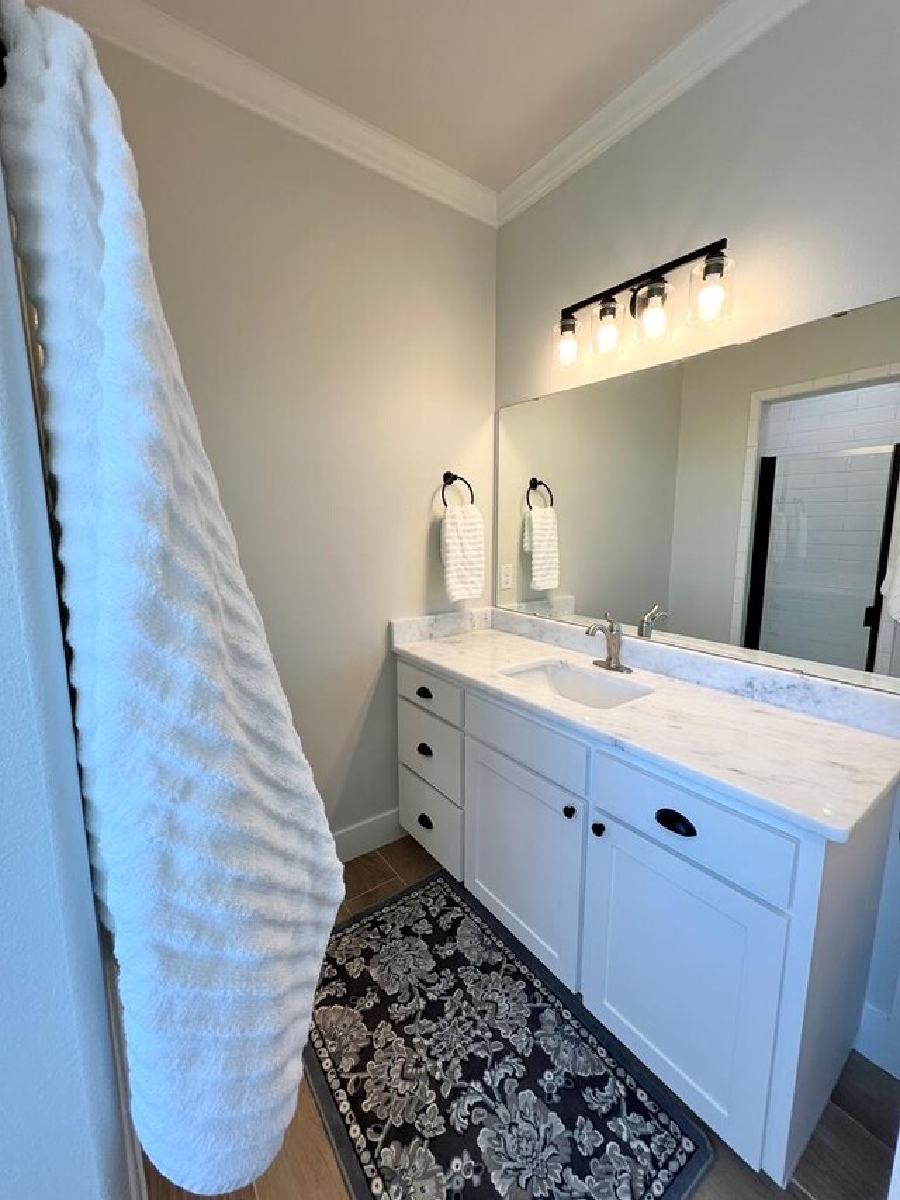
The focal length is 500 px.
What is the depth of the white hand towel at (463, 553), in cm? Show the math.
Edges: (461, 504), (464, 602)
Actual size ≈ 38.8 cm
Apparent size = √((464 − 461)² + (602 − 504)²) = 98 px
Depth = focal length × actual size ÷ apparent size = 500 × 38.8 ÷ 98 = 198.0 cm
